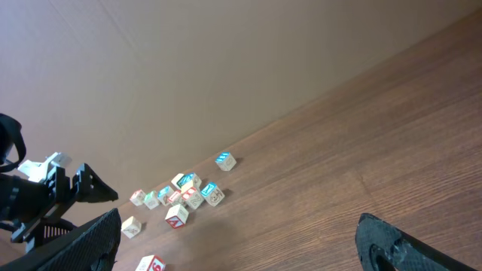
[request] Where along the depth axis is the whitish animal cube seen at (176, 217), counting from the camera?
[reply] 465 millimeters
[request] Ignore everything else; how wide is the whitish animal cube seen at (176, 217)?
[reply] 40 millimeters
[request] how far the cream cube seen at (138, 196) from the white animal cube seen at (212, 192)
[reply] 311 millimeters
